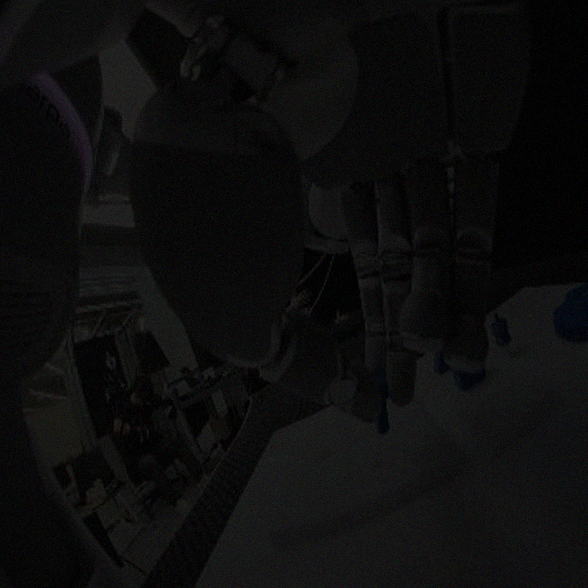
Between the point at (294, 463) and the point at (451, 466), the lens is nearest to the point at (451, 466).
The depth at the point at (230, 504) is sixteen centimetres.
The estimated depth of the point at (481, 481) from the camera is six centimetres.
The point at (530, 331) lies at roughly twelve centimetres from the camera.
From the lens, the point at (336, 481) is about eleven centimetres away.
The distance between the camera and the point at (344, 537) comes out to eight centimetres.
